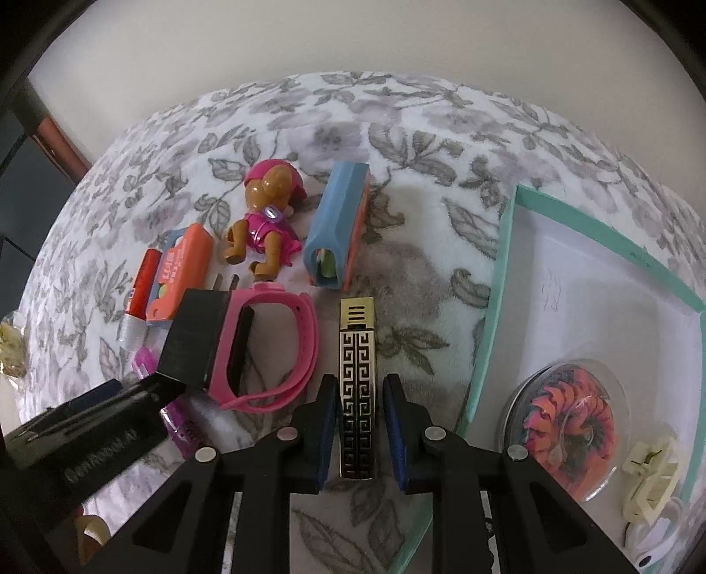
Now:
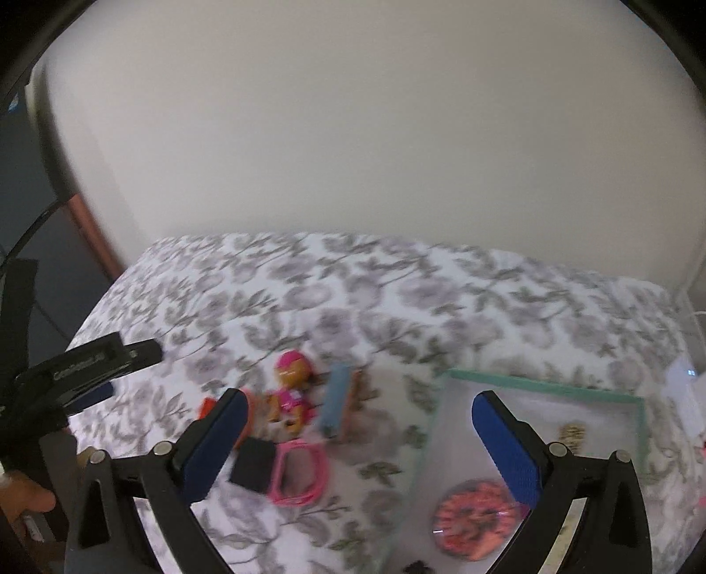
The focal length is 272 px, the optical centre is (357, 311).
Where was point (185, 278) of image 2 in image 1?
[151, 142]
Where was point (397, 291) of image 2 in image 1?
[421, 113]
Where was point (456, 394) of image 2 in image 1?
[525, 232]
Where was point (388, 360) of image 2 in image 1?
[416, 179]
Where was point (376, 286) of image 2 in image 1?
[392, 109]
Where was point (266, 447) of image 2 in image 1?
[214, 302]
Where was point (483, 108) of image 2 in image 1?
out of view
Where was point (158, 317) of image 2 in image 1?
[116, 190]
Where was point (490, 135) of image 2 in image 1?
out of view
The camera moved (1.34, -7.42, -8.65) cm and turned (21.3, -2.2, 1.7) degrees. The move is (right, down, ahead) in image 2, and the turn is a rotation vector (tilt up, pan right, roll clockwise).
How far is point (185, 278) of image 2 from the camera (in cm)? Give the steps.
Same point in image 1: (151, 142)
Lens distortion: too large to triangulate
Depth ≈ 45.2 cm
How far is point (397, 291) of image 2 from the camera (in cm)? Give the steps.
Same point in image 1: (421, 113)
Lens distortion: too large to triangulate
Depth ≈ 33.3 cm
